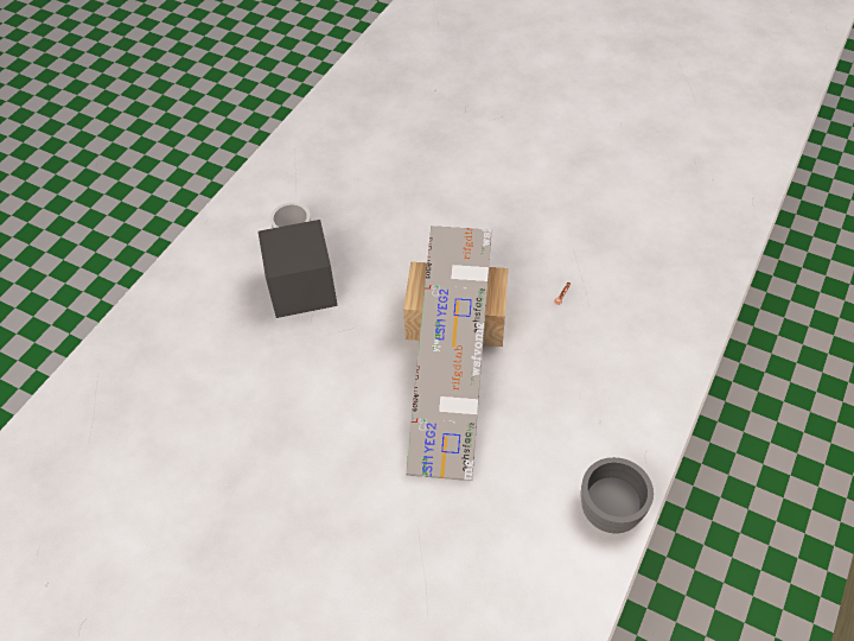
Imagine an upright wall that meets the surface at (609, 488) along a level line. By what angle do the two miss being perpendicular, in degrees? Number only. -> 0
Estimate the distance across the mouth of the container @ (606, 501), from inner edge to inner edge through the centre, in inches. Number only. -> 2
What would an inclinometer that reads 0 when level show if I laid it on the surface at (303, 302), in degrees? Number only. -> 90
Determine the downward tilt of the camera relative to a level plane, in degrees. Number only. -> 53
